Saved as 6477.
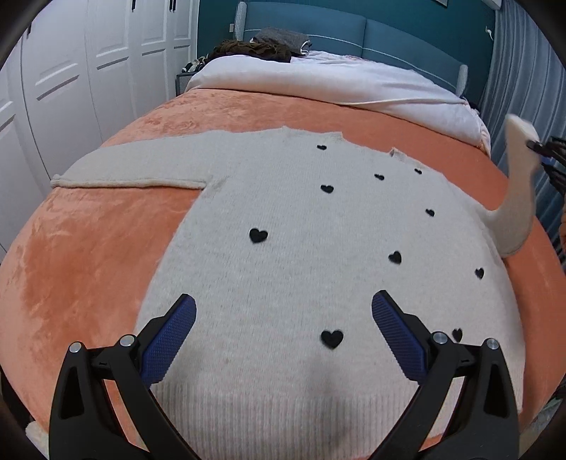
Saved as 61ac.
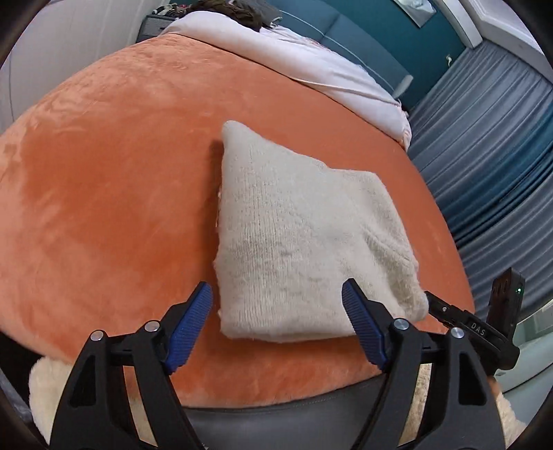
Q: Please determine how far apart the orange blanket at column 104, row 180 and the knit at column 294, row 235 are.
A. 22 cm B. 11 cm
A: A
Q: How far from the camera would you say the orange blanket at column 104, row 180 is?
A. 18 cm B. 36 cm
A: A
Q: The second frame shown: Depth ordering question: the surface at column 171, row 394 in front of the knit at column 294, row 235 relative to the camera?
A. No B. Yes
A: B
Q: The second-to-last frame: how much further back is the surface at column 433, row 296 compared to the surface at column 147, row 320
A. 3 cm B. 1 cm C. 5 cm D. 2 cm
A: C
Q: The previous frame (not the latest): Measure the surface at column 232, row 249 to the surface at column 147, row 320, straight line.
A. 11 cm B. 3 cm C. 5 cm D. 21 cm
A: A
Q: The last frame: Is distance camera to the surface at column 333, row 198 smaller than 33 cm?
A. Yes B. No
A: A
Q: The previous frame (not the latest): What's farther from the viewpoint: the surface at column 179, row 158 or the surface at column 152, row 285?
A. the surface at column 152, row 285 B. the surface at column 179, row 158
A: B
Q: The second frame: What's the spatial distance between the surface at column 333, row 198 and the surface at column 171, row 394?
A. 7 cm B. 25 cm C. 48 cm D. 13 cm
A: B
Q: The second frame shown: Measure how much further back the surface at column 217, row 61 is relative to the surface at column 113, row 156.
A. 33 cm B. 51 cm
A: A
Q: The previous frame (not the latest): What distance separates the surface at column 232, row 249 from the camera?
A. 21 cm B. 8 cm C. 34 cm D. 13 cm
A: A
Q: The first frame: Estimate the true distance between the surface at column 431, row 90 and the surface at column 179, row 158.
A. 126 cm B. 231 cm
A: A
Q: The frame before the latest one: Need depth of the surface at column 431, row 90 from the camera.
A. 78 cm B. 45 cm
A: A
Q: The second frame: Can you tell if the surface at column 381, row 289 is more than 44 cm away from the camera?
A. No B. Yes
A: A
